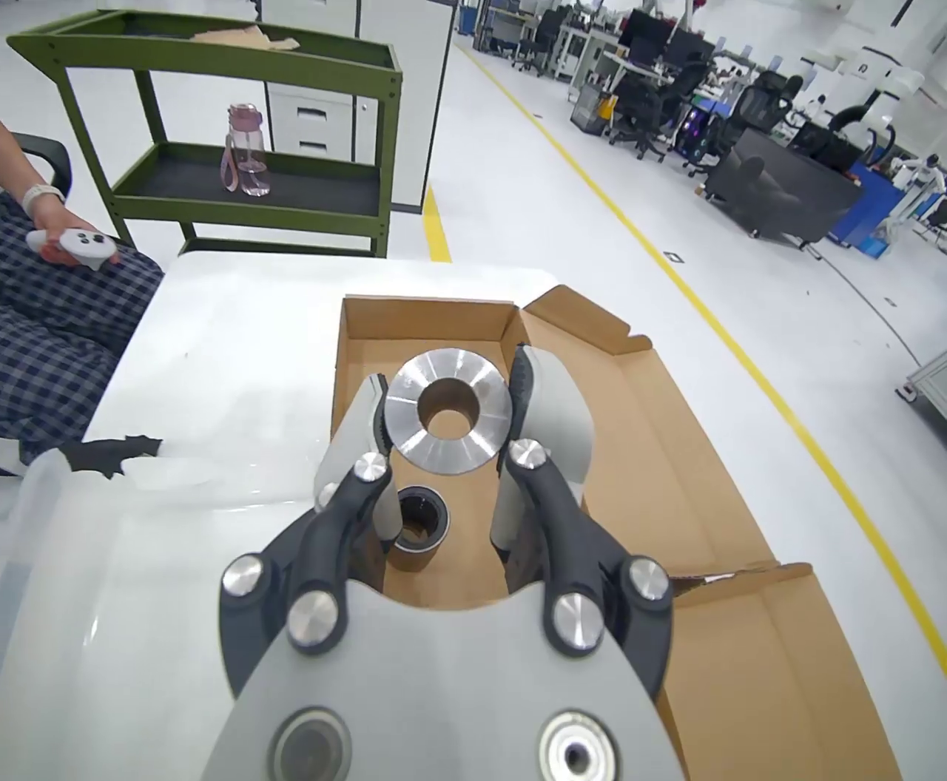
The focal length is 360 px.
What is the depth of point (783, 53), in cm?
402.9
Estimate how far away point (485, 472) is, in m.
0.372
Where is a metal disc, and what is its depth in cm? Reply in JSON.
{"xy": [448, 378], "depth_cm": 11.5}
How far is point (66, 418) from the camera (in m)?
0.461
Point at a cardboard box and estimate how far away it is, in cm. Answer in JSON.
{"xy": [764, 687], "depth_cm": 27.1}
